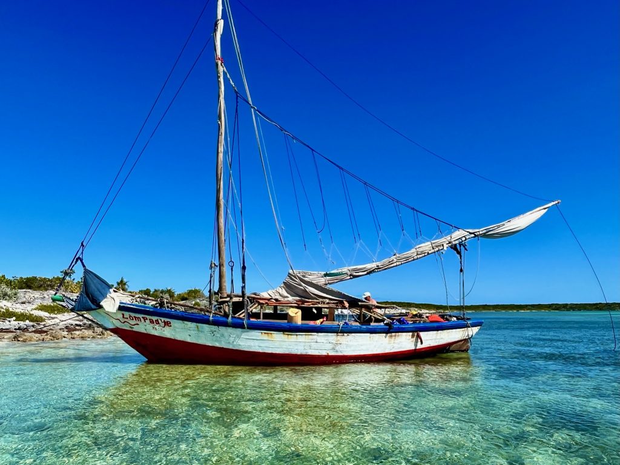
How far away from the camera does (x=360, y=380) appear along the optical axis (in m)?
11.9

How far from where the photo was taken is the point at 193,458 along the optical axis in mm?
6164

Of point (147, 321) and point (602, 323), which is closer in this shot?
point (147, 321)

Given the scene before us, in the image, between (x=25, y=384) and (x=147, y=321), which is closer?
(x=25, y=384)

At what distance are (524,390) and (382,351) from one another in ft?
17.5

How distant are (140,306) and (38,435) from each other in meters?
6.01

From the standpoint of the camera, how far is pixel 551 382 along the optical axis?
1255 cm

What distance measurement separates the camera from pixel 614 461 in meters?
6.41

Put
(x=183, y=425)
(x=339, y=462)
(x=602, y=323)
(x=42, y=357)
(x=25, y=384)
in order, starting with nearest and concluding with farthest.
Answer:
1. (x=339, y=462)
2. (x=183, y=425)
3. (x=25, y=384)
4. (x=42, y=357)
5. (x=602, y=323)

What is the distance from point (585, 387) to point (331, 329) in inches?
320

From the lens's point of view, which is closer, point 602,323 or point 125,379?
point 125,379

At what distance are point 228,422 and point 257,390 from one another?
255 cm

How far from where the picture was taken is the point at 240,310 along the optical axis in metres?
15.3

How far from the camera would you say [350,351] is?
575 inches

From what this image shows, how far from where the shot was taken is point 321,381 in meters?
11.6

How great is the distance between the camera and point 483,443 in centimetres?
693

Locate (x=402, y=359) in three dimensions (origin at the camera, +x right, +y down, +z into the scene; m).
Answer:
(4.00, 5.49, 16.61)

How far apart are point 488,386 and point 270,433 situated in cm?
759

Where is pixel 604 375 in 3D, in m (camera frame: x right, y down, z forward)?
(10.79, 5.24, 14.13)

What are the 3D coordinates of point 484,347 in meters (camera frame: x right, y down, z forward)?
(10.66, 7.04, 23.55)

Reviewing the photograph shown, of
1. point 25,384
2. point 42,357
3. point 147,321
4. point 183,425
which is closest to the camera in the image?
point 183,425

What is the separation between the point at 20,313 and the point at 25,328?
176 inches

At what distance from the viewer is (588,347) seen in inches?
950
